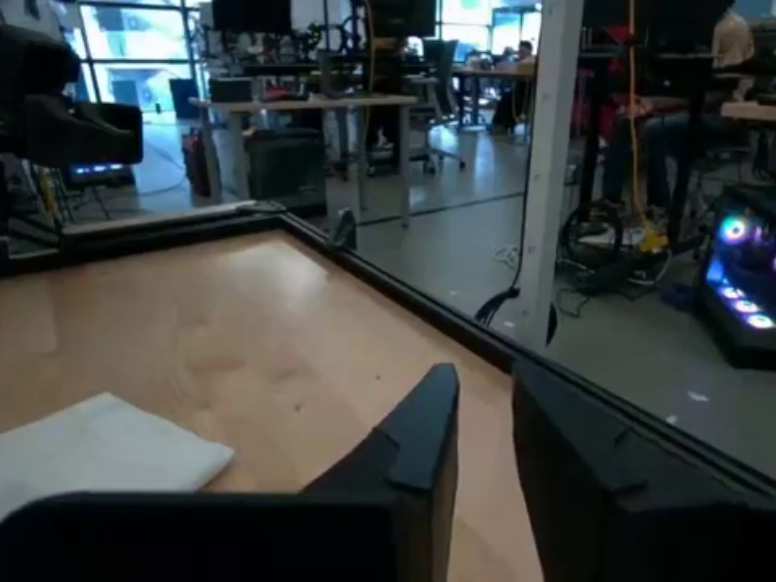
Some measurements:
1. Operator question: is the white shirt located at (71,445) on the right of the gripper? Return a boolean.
False
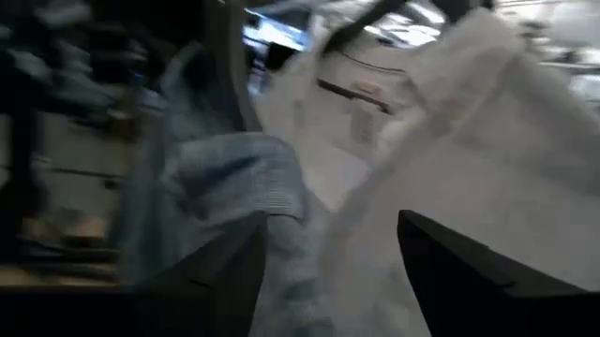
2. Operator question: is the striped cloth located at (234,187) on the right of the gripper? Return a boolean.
False
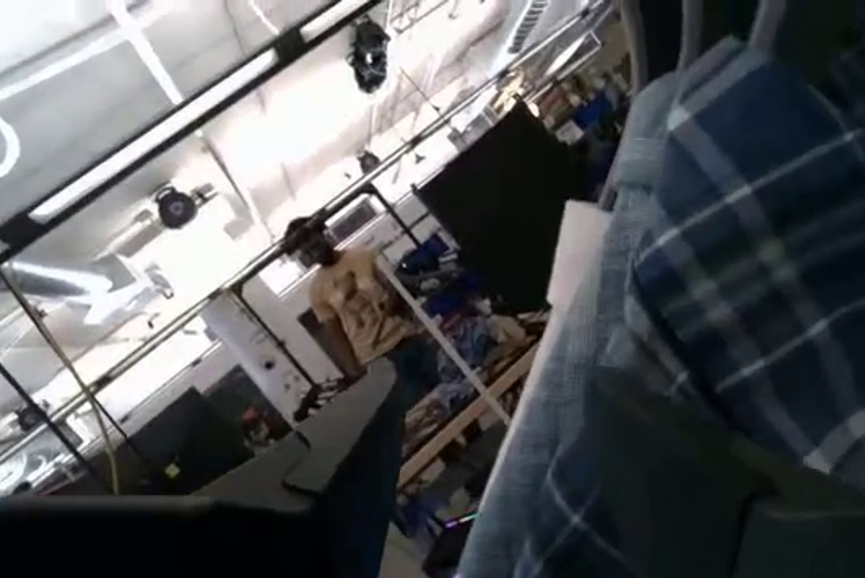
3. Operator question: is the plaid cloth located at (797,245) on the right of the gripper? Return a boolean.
True
